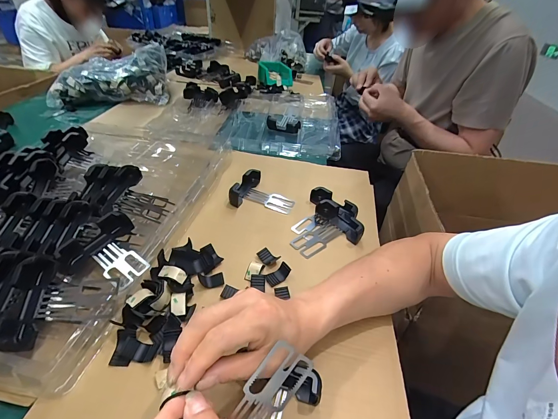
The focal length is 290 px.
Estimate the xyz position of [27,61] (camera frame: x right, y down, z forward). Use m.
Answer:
(-1.013, -0.594, 1.174)

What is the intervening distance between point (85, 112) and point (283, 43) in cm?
91.3

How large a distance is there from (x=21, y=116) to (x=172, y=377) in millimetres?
948

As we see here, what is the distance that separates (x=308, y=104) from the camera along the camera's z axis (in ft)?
3.303

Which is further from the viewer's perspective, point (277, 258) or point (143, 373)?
point (277, 258)

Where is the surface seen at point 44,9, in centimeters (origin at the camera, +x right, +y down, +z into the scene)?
(-92.2, -78.5, 114.5)

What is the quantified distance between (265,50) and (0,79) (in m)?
1.059

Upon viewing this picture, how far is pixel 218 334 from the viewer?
0.236 meters

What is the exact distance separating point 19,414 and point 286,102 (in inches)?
37.54

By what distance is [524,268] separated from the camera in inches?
10.72

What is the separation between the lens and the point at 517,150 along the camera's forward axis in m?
0.748

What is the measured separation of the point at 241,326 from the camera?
0.789 feet

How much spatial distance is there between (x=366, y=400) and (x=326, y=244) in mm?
230

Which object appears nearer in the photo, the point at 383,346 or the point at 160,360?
the point at 160,360

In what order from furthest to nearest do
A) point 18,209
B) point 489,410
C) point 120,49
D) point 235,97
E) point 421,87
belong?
point 120,49 > point 235,97 > point 421,87 > point 18,209 > point 489,410

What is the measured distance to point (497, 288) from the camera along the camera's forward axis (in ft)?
0.971

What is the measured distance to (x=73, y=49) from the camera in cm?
127.4

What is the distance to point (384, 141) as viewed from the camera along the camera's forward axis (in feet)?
3.392

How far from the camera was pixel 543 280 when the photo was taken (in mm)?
250

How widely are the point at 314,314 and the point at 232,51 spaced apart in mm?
1623

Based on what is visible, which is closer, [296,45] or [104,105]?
[104,105]

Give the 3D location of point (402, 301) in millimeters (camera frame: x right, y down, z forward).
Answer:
(161, 121, 382)

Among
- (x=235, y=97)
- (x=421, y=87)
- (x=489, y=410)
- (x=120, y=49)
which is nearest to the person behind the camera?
(x=489, y=410)
